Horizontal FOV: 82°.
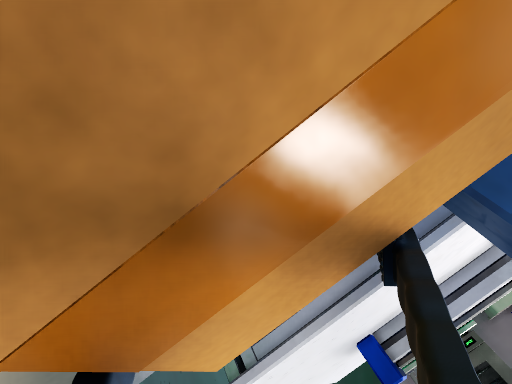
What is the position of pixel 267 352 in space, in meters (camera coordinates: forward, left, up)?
(0.441, -0.017, -0.242)

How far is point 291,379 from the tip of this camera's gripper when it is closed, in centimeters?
48.3

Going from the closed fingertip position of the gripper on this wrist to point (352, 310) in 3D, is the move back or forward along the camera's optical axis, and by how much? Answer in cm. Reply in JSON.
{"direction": "forward", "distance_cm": 23.7}

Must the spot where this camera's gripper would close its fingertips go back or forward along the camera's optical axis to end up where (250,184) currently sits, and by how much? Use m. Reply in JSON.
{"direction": "back", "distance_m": 0.114}

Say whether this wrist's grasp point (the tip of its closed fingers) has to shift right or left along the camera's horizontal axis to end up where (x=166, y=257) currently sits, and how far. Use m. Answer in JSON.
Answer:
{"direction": "left", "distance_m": 0.024}

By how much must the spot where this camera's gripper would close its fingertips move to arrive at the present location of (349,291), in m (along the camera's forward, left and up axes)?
(0.250, -0.131, -0.115)

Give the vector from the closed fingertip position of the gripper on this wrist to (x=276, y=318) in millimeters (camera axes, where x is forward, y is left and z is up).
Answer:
(-55, -4, -23)

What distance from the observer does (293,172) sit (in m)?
0.064

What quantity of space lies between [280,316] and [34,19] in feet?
0.388

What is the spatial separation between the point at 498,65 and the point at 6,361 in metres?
0.133

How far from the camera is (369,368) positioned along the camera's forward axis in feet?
11.316

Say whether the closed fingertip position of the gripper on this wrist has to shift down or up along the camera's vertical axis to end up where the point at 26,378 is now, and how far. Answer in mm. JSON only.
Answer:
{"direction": "down", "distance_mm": 124}

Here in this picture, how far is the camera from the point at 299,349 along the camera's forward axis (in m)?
0.419

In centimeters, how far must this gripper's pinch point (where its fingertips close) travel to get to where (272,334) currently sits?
33.5

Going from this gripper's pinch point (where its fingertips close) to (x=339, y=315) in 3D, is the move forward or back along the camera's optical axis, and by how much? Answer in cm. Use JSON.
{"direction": "forward", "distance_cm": 23.4}

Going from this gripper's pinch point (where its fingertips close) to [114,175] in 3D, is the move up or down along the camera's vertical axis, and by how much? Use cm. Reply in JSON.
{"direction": "up", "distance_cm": 3.2}

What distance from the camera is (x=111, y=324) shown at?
0.071m

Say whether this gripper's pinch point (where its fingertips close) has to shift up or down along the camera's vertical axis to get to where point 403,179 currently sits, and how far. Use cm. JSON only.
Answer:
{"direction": "up", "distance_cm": 3.3}

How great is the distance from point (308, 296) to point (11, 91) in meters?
0.113

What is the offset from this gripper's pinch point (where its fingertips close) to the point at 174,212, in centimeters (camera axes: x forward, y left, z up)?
(-11.8, 2.0, 2.5)
